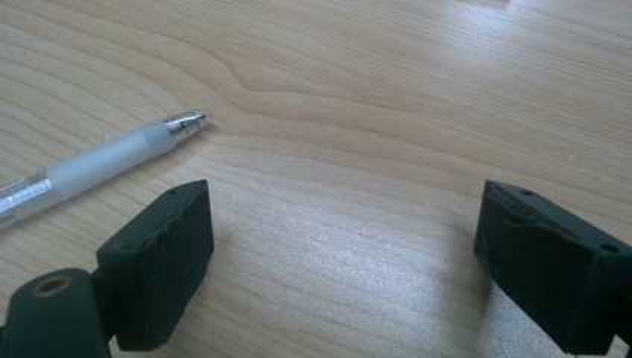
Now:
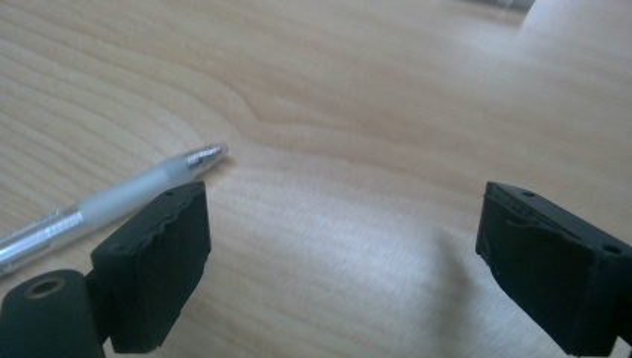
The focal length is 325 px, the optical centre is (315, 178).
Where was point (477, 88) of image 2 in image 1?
[470, 57]
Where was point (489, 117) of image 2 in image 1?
[483, 84]
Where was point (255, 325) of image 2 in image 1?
[243, 296]
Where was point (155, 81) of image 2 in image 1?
[134, 51]
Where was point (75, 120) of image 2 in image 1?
[45, 89]
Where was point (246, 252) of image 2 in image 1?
[232, 221]
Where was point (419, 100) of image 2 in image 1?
[412, 68]
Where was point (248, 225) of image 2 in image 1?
[234, 193]
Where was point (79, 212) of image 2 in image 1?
[47, 180]
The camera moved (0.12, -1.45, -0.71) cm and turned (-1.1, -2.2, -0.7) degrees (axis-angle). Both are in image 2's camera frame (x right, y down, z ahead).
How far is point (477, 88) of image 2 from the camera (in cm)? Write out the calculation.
Same point in image 1: (470, 57)
Lens distortion: small
Corrected for the turn = (470, 57) rotated by (1.1, 2.2, 0.7) degrees = (488, 49)
Parallax in y = 49 − 88 = -39 px
Pixels from centre = 49 − 178 = -129 px
Depth = (focal length × move down − pixels from centre × move ahead) / parallax = (325 × (-1.45) − (-129) × (-0.71)) / (-39) = (-471.25 − 91.59) / (-39) = -562.84 / (-39) = 14.4 cm
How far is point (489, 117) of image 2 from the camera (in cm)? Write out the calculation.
Same point in image 1: (483, 84)
Lens distortion: small
Corrected for the turn = (483, 84) rotated by (1.1, 2.2, 0.7) degrees = (501, 77)
Parallax in y = 77 − 117 = -40 px
Pixels from centre = 77 − 178 = -101 px
Depth = (focal length × move down − pixels from centre × move ahead) / parallax = (325 × (-1.45) − (-101) × (-0.71)) / (-40) = (-471.25 − 71.71) / (-40) = -542.96 / (-40) = 13.6 cm
